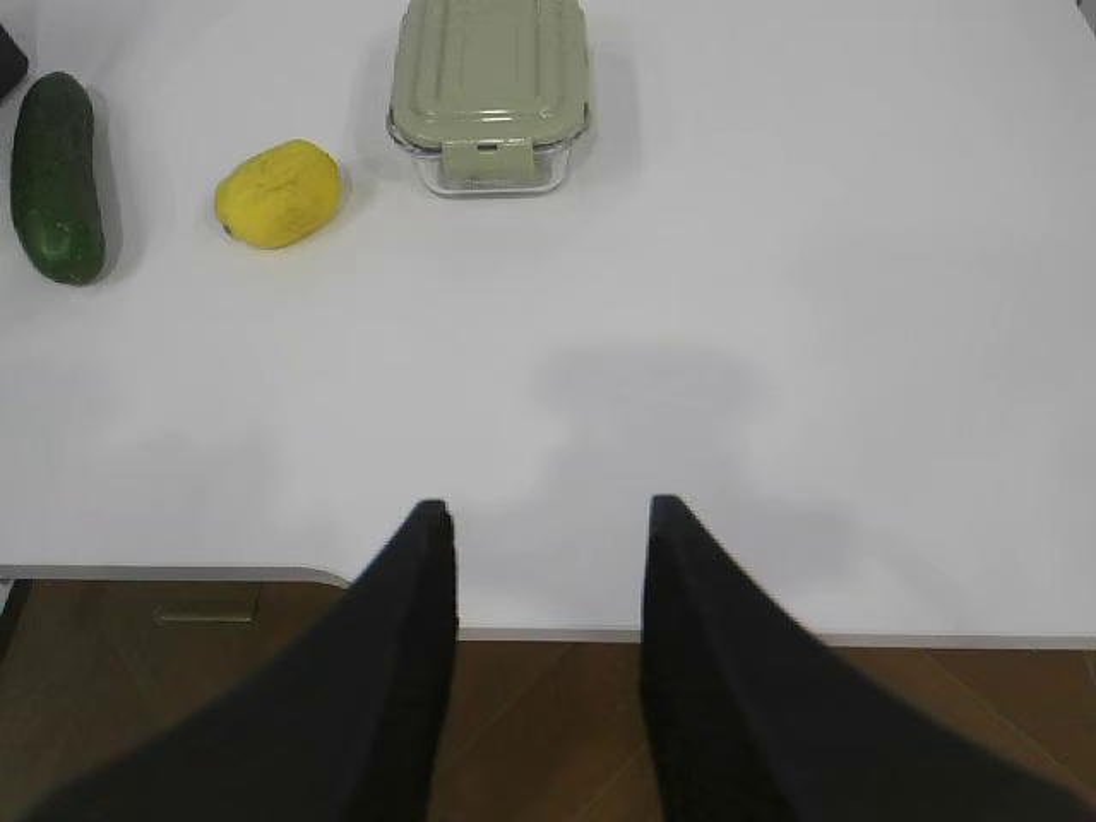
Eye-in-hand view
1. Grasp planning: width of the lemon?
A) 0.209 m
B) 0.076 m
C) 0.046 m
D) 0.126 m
C)
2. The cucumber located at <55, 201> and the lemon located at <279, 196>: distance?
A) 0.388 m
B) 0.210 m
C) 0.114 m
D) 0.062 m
C)
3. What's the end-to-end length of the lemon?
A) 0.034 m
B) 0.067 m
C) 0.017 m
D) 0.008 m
B)
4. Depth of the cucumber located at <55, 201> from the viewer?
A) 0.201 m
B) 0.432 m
B)
